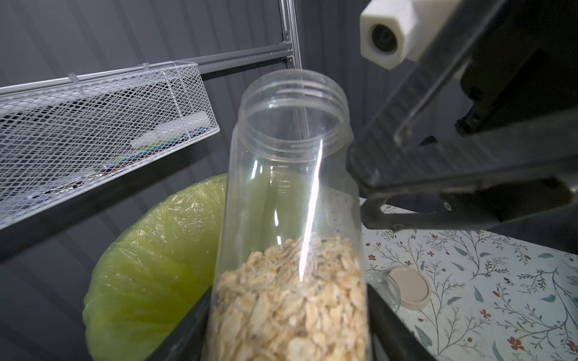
> Find the depth of pixel column 212, row 183. Use cm. No need to be exact. Digits only.
35
> What depth would a depth sensor at the camera report for pixel column 207, row 283? Use cm. No need to be exact. Digits only.
34
> Compute the depth of pixel column 429, row 344 in camera coordinates. Use cm. No need to be exact. Digits only.
35
> What's the camera depth reading for pixel column 210, row 323? Use cm. No need to be exact. Digits only.
7
> Ranking pixel column 259, row 74 and pixel column 347, row 315 by distance from the camera, which comes out farther?
pixel column 259, row 74
